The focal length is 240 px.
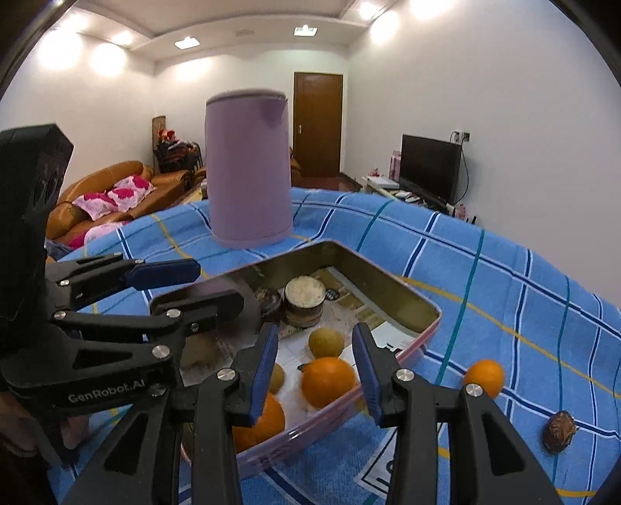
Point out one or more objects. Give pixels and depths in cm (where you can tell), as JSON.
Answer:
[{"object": "dark brown fruit", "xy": [559, 431]}, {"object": "orange", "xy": [328, 381], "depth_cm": 13.5}, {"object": "small round can", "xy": [306, 302], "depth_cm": 19.5}]

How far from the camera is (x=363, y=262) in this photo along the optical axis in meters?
0.23

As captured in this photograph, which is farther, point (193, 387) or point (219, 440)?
point (193, 387)

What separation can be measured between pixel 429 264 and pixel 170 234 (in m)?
0.40

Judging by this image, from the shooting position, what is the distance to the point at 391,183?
6.761 ft

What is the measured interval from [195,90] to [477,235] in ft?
15.04

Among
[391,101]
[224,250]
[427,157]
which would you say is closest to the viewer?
[224,250]

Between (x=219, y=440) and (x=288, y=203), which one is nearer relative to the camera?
(x=219, y=440)

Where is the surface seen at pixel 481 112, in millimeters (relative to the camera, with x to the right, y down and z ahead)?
(1120, -1031, 1030)

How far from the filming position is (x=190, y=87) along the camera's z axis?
282.9 cm

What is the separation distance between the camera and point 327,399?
131mm

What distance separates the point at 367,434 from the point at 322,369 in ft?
0.19

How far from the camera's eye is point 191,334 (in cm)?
10.2

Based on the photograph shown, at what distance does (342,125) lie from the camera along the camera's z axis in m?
3.73

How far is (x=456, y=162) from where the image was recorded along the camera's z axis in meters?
1.28

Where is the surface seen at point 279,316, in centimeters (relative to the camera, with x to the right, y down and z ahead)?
(-3.0, 4.2, 20.7)

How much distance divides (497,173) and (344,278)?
1486 millimetres

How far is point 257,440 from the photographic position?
9.8 cm
